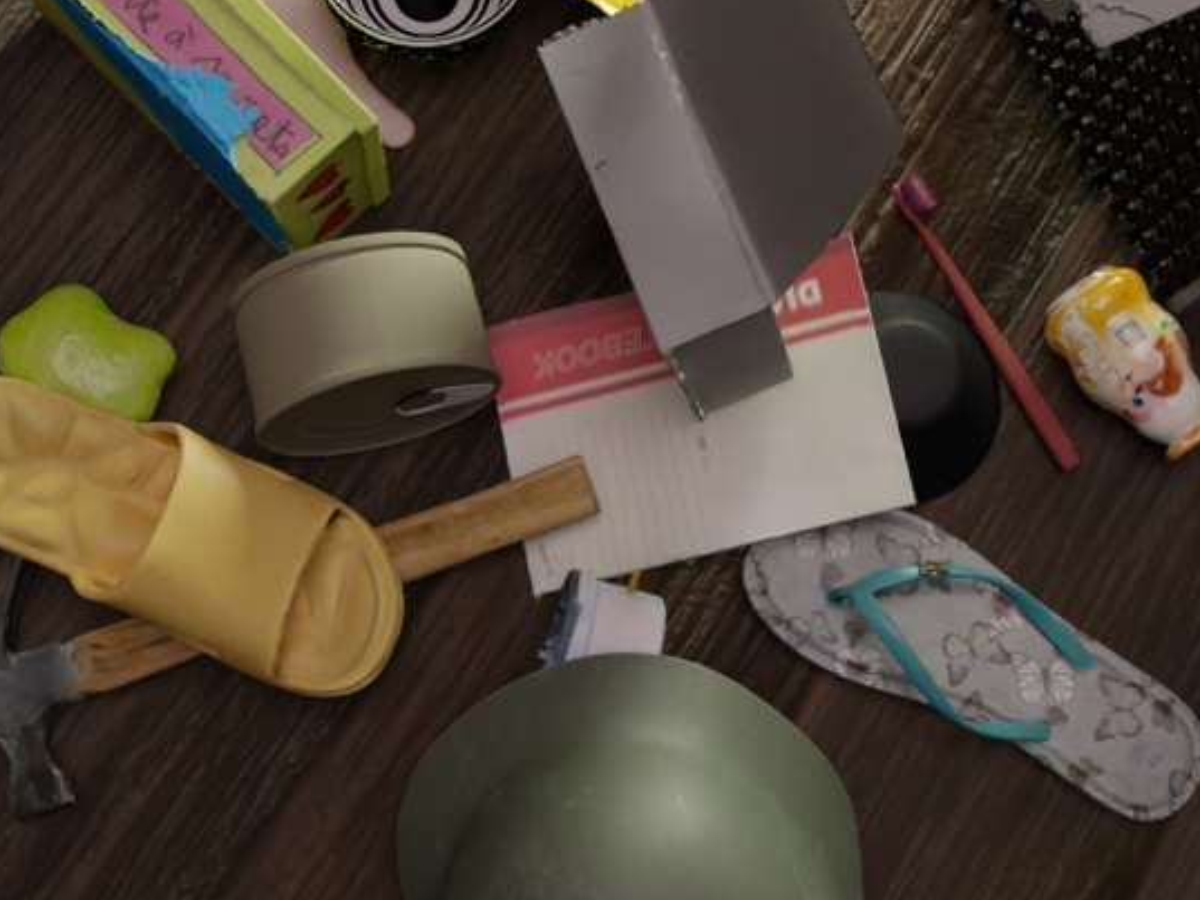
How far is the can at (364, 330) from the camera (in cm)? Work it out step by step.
Edge pixels: (244, 375), (481, 310)
Physical size: about 12.6 cm
Size in the image = sqrt((481 - 244)^2 + (375 - 310)^2) = 246 px
Focal length: about 2050 px
Depth = focal length * physical size / size in the image = 2050 * 12.6 / 246 = 105.0 cm
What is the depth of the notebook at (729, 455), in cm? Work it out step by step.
Edge pixels: (505, 463), (886, 369)
Physical size: about 20.9 cm
Size in the image = sqrt((886 - 505)^2 + (463 - 369)^2) = 392 px
Depth = focal length * physical size / size in the image = 2050 * 20.9 / 392 = 109.3 cm
